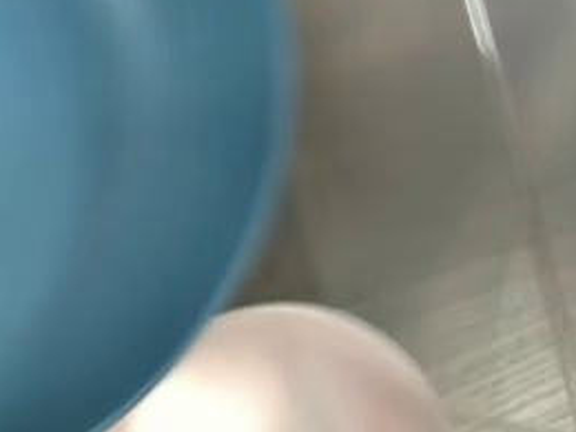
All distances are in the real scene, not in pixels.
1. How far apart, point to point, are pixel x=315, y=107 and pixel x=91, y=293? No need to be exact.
11 centimeters
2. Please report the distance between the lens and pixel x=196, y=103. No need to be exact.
22 centimeters
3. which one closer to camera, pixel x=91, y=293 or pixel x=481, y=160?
pixel x=91, y=293
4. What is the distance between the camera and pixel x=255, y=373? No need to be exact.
23 centimeters
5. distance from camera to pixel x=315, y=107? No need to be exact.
27 centimeters
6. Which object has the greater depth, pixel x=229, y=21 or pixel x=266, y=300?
pixel x=266, y=300
